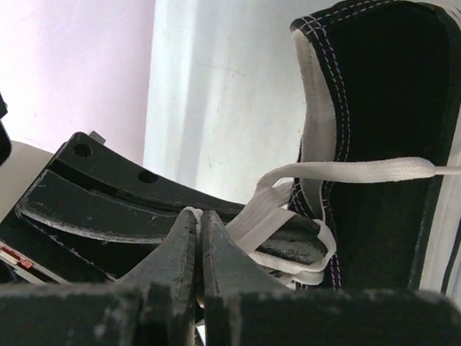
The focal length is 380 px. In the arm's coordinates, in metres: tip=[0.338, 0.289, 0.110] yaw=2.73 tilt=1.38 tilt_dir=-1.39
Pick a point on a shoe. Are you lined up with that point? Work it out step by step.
Shoe: pixel (404, 61)
Where the gripper would land if lowered straight down: (249, 214)
Gap right in the image ~ 0.039 m
Gap up in the image ~ 0.055 m
Image right, in the arm's axes = (cos(yaw), sin(yaw)) = (cos(2.73), sin(2.73)) = (-0.916, 0.400)
Image up, in the arm's axes = (-sin(yaw), cos(yaw)) = (-0.400, -0.916)
Move = gap right * image right + gap up * image up = 0.039 * (-0.916, 0.400) + 0.055 * (-0.400, -0.916) = (-0.058, -0.035) m
New position = tip + move = (0.338, 0.289) + (-0.058, -0.035) = (0.280, 0.254) m
Length of the move = sqrt((-0.058)**2 + (-0.035)**2) = 0.068 m
Lined up (within 0.02 m)? 0.068 >= 0.02, so no
